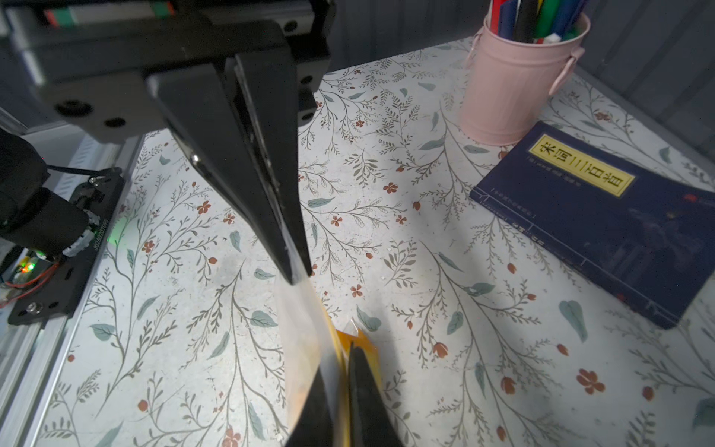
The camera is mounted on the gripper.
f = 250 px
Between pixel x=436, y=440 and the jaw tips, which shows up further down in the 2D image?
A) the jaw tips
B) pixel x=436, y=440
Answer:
B
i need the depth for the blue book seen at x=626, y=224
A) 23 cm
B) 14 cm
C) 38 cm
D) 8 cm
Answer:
A
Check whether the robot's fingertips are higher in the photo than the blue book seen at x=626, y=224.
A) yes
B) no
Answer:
B
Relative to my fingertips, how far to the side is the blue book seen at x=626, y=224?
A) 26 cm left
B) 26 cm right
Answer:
B
